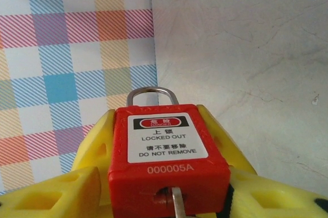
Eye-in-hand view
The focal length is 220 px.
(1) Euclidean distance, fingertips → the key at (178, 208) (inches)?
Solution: 1.1 inches
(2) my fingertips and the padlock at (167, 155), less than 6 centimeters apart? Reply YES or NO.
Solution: YES
